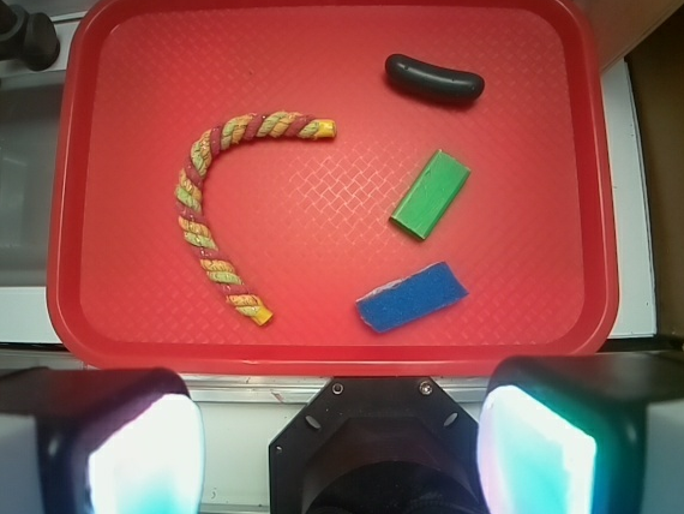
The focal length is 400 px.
please estimate depth for the spot at pixel (x=262, y=5)
A rough figure will do. Spell it out. three hundred six millimetres
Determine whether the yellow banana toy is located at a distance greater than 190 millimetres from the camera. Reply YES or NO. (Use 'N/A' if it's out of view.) N/A
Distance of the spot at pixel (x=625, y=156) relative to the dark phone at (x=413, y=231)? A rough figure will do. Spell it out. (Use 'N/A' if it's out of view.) N/A
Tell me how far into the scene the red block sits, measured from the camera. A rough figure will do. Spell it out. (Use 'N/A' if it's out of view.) N/A
Can you tell how far the spot at pixel (x=240, y=114) is from the camera? A rough figure will do. Spell it out. two hundred ninety-eight millimetres
Do you have the light green block in sight? Reply YES or NO. YES
